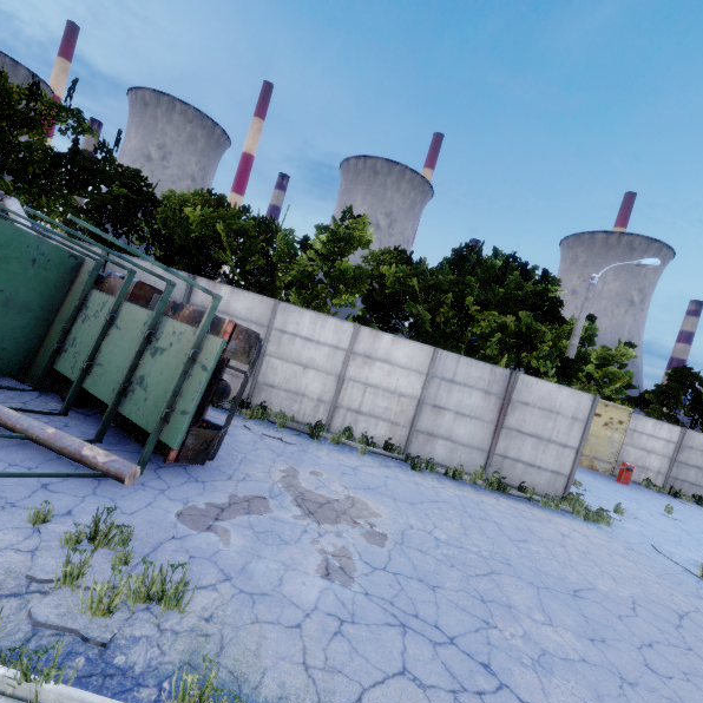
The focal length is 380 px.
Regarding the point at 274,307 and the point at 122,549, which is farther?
the point at 274,307

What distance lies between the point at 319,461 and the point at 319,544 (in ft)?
12.1

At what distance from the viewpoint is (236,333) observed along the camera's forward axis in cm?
725

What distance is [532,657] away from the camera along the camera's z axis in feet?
16.0

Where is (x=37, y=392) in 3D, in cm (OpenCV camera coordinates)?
(-714, 93, 861)

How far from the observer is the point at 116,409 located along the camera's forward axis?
7238mm

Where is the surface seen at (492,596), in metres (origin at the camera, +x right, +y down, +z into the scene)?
(2.23, 3.87, 5.99)

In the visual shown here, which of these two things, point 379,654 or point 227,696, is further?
point 379,654

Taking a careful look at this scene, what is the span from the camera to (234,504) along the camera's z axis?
6.42m

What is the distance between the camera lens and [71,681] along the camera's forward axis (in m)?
2.87

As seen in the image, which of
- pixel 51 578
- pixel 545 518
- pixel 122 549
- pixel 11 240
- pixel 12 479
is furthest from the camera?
pixel 545 518

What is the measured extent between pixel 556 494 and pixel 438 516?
6.50 metres

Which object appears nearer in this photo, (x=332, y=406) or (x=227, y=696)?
(x=227, y=696)

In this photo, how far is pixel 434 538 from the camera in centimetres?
736

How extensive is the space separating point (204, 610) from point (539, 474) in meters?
11.7

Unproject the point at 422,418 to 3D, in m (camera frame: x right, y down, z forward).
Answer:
(2.40, 2.24, 12.69)

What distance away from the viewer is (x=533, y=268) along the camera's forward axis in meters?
18.2

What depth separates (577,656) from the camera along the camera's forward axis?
5.17m

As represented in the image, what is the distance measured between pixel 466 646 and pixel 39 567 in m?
4.94

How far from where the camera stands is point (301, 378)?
1258 centimetres

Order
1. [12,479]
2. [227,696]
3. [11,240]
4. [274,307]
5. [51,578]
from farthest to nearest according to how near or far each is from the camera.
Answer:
[274,307], [11,240], [12,479], [51,578], [227,696]

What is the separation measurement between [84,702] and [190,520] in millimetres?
2825

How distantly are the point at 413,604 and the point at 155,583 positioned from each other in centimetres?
335
